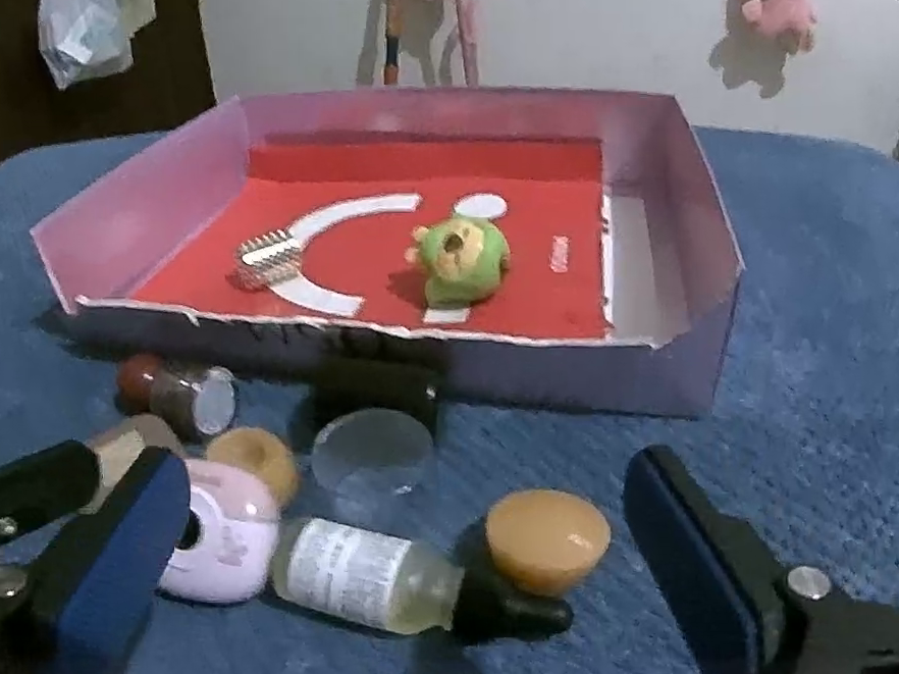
The green-hooded bear figurine near [462, 255] has a width of 0.040 metres.
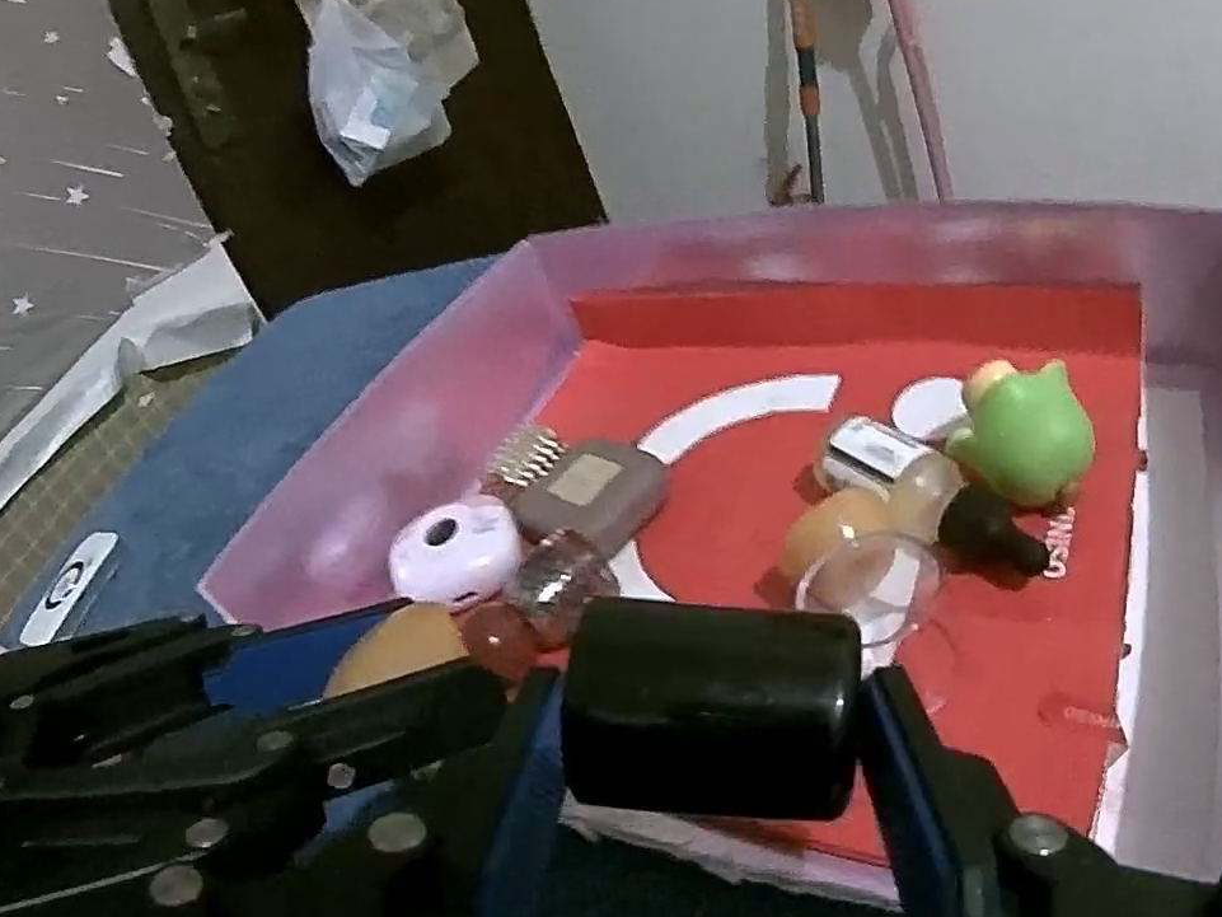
The black cylinder has a width of 0.041 metres.
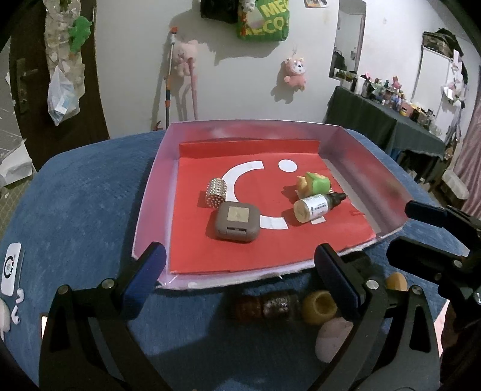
The small studded roll has a width of 0.025 metres.
